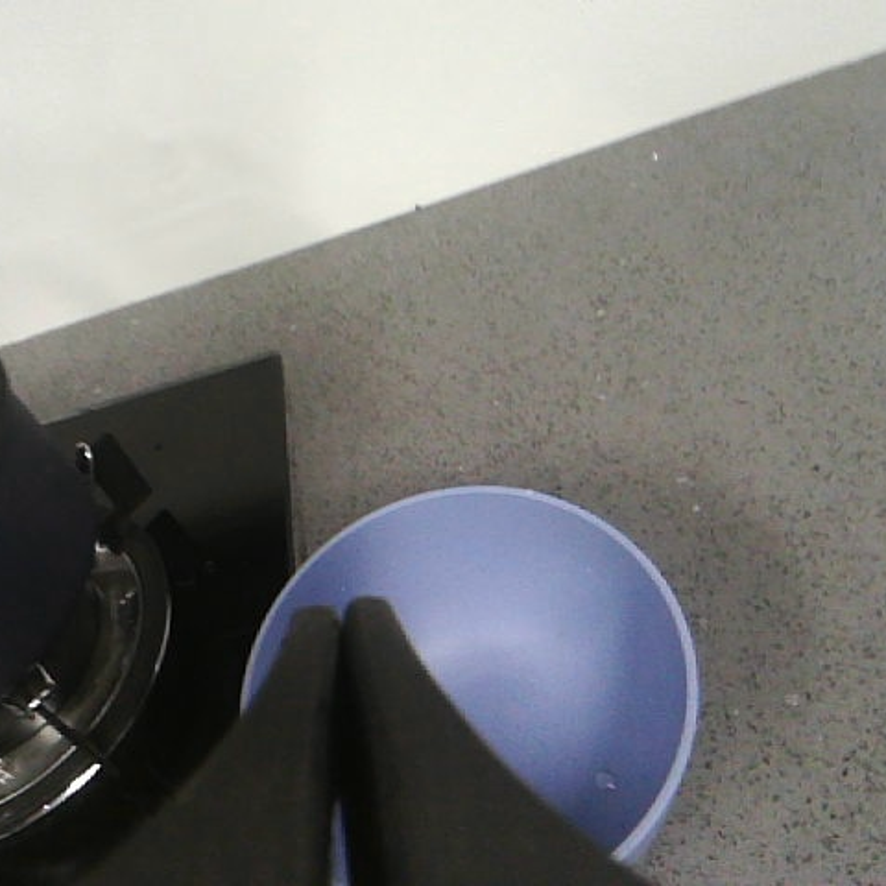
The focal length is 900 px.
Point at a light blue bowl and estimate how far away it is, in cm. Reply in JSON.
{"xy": [536, 613], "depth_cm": 37.0}
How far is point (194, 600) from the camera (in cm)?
43.9
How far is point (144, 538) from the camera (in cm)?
46.2
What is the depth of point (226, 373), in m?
0.546
